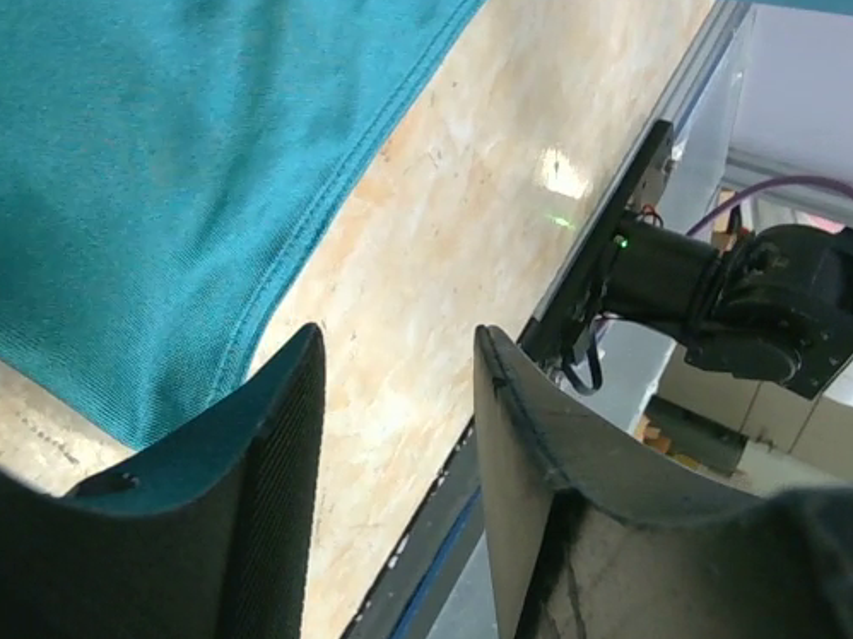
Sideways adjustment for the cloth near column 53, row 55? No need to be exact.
58 mm left
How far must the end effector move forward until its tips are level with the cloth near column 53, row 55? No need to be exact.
21 mm
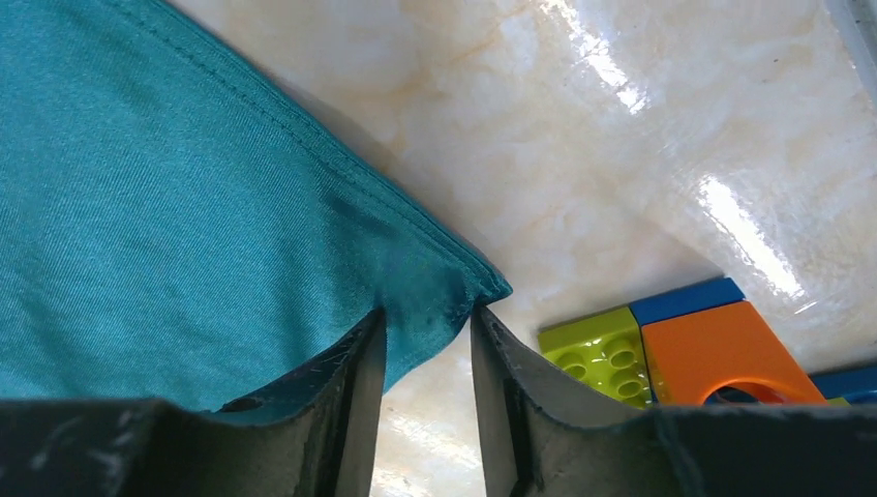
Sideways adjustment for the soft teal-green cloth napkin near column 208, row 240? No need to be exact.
65 mm left
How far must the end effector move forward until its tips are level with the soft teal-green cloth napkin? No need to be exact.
8 mm
